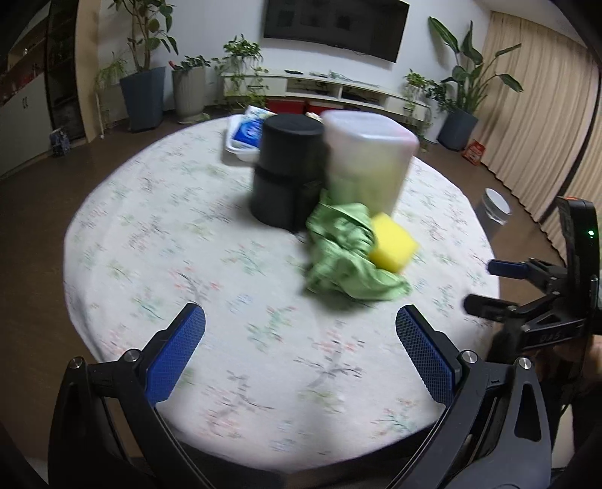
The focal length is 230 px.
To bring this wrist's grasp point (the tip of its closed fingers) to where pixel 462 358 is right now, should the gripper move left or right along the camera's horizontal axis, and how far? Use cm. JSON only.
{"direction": "right", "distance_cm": 5.8}

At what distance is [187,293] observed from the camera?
195mm

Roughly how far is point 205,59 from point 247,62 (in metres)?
0.38

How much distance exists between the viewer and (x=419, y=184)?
406 millimetres

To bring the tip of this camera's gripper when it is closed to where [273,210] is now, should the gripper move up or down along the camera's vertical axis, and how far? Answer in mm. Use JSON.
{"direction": "up", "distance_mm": 68}

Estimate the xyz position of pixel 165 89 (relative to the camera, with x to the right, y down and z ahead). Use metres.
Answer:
(-1.225, -1.386, 1.530)

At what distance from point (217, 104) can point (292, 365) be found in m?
2.09

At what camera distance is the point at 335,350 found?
179 millimetres

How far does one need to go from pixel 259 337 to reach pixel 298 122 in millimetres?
210

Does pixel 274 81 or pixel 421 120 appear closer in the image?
pixel 274 81

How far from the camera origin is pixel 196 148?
387 millimetres

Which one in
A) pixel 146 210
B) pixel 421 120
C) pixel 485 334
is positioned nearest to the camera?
pixel 485 334

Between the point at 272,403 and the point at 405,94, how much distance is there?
2.56 m

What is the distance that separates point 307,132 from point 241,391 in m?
0.23

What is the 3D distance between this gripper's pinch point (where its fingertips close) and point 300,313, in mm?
76

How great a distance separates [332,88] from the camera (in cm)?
181.7

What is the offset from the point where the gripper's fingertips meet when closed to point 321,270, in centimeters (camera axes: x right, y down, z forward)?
(1.9, -0.9, 6.6)

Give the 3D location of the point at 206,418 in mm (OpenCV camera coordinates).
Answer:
(-69, 132, 124)

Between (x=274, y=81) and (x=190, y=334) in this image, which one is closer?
(x=190, y=334)

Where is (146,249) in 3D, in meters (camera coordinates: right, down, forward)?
(-0.171, 0.010, 0.219)

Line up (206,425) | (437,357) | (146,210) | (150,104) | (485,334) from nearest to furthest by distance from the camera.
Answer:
(437,357) → (206,425) → (485,334) → (146,210) → (150,104)

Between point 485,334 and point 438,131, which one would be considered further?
point 438,131

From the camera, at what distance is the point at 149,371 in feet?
0.19

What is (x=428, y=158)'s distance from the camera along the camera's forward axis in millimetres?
1801

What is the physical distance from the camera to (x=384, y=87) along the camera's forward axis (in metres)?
1.92

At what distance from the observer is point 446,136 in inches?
82.84

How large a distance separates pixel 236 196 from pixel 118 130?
231.8cm
